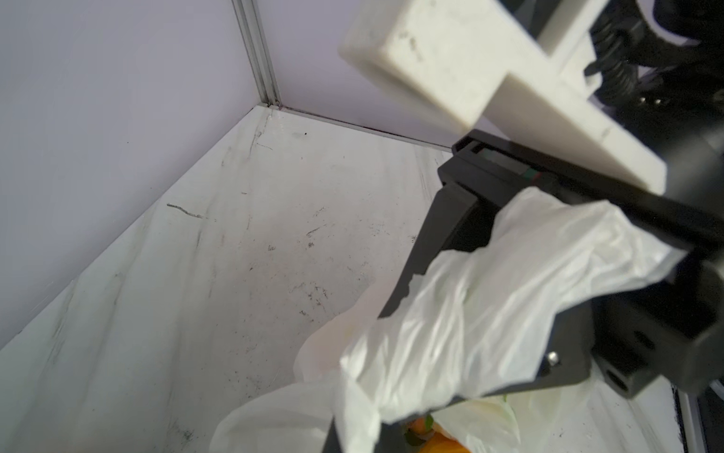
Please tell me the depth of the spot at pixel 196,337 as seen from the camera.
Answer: 38.1 cm.
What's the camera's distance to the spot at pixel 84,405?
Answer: 34.2 cm.
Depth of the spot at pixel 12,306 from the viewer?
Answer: 39.7 cm.
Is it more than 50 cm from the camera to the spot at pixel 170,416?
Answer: No.
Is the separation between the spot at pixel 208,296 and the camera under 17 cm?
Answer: No.
